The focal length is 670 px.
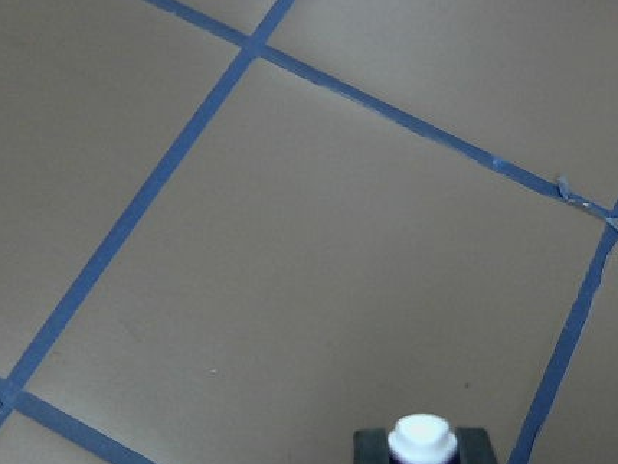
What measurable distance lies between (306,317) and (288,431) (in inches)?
2.34

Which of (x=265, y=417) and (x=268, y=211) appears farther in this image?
(x=268, y=211)

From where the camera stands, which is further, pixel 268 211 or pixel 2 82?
pixel 2 82

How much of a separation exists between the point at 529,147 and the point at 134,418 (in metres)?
0.270

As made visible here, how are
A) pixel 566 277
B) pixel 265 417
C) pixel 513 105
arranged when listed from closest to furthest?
pixel 265 417
pixel 566 277
pixel 513 105

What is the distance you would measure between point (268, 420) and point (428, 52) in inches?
9.61

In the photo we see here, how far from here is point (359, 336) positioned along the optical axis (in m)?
0.358

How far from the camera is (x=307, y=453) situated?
0.337 m

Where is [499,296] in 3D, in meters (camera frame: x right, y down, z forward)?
(0.106, 0.036, 0.366)

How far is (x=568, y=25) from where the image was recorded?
0.430 meters

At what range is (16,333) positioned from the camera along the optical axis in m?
0.359

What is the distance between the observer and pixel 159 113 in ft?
1.329

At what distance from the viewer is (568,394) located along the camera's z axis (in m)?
0.347

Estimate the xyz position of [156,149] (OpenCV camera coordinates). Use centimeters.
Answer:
(-8.8, -4.8, 39.7)

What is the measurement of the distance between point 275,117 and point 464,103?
0.117 m

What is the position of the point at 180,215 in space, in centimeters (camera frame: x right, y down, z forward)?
(-7.1, -0.9, 38.2)

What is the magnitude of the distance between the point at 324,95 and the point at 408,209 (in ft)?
0.292

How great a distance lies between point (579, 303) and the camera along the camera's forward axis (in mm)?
364

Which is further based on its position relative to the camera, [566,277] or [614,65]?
[614,65]

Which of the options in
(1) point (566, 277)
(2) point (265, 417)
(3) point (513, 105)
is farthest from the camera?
(3) point (513, 105)

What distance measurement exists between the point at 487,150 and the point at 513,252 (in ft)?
0.217

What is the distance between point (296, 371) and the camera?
352mm

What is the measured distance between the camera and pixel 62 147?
0.397 metres
